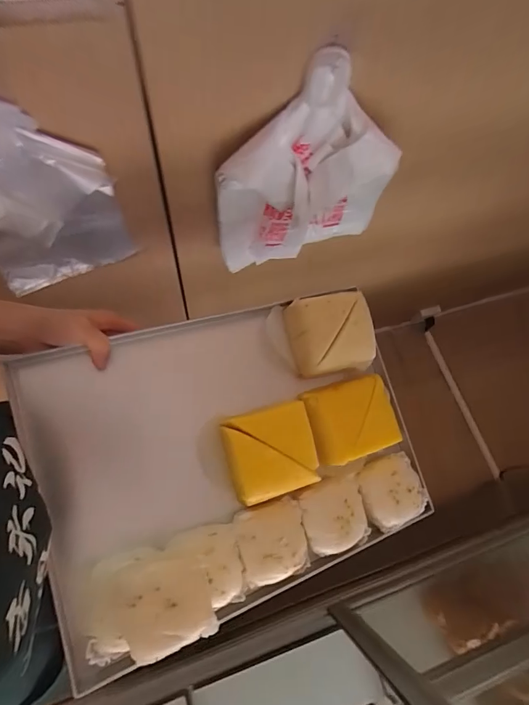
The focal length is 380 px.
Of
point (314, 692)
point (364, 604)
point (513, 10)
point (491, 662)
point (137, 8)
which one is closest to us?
point (137, 8)

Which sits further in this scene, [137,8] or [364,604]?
[364,604]

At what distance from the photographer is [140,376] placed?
538 millimetres

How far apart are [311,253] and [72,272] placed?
0.538 m

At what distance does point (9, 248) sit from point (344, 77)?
45.9 cm

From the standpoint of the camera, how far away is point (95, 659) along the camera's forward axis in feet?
1.197

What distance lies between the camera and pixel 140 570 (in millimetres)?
372

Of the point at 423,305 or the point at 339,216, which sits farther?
the point at 423,305

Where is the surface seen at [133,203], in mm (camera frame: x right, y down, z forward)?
(-195, -221, 569)

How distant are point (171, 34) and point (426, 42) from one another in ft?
0.974

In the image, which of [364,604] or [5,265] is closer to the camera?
[5,265]

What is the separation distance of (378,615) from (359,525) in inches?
18.71

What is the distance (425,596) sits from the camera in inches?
31.57

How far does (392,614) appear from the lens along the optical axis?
0.786 metres

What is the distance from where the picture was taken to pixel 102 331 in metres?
0.440

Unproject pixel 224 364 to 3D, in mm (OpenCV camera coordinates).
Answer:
(-57, 17, 536)

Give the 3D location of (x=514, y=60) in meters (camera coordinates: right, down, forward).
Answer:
(0.352, -0.411, 0.539)

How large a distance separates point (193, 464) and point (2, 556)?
333mm

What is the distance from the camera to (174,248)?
0.676 m

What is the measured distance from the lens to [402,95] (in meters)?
0.529

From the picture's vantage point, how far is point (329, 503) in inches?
18.22

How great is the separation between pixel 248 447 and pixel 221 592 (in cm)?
15.3

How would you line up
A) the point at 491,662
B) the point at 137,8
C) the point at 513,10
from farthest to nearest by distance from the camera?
1. the point at 491,662
2. the point at 513,10
3. the point at 137,8
